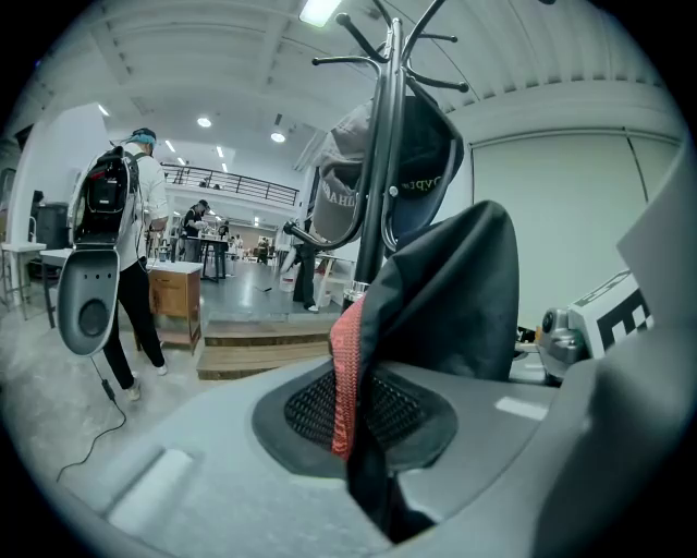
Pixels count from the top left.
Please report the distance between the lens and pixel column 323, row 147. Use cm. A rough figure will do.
22 cm
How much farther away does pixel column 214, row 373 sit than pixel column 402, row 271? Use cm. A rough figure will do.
83 cm
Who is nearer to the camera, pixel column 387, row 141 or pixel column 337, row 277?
pixel column 387, row 141
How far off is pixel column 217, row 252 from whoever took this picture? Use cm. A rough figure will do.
253 cm
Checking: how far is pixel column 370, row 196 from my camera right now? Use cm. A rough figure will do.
19 cm
